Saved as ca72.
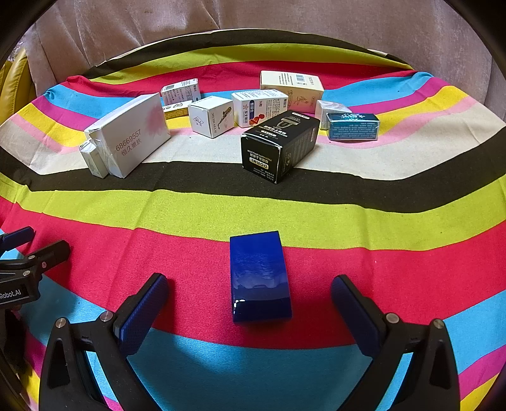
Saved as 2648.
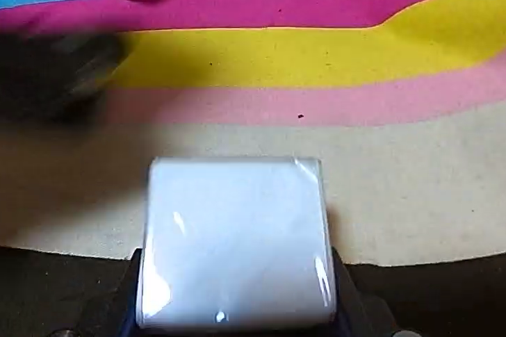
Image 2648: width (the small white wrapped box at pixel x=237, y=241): 4.4 cm
